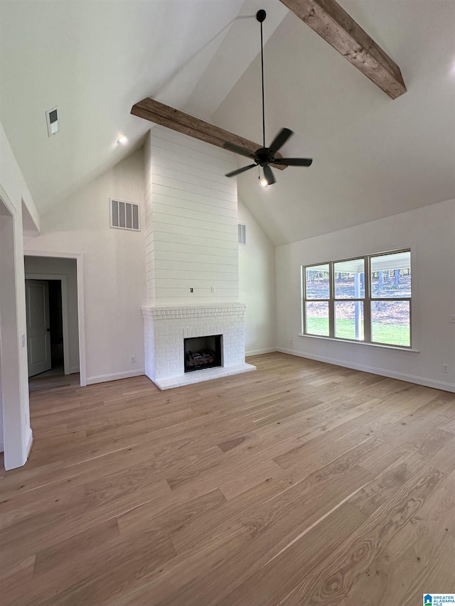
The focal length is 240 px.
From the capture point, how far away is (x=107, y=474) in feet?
6.76

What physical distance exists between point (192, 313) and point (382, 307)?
3566mm

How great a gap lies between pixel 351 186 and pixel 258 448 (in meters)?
4.40

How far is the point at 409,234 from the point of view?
4.09 m

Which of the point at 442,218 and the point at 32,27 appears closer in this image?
the point at 32,27

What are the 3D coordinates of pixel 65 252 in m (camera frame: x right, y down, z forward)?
(-2.74, -0.85, 4.10)

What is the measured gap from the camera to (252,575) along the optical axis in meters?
1.29

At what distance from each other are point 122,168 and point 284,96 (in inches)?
119

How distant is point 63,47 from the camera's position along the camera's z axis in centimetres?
151

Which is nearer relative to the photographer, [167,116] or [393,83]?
[393,83]

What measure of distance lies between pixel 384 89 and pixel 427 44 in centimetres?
45

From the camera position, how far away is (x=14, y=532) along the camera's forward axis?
5.11ft

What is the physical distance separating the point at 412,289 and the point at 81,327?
224 inches

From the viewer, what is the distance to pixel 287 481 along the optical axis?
1948mm

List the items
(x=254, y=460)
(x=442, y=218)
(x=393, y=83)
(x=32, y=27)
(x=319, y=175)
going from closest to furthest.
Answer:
(x=32, y=27) → (x=254, y=460) → (x=393, y=83) → (x=442, y=218) → (x=319, y=175)

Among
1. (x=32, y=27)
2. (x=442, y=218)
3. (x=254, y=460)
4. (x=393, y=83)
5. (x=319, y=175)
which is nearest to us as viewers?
(x=32, y=27)

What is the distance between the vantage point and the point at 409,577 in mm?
1264

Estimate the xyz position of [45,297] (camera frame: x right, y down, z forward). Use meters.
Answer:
(-4.05, -0.13, 5.40)

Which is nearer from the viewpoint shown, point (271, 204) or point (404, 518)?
point (404, 518)

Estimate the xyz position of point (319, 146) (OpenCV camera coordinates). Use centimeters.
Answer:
(153, -261, 405)

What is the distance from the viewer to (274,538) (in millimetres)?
1490

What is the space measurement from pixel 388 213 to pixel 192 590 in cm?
528

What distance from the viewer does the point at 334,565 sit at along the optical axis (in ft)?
4.36
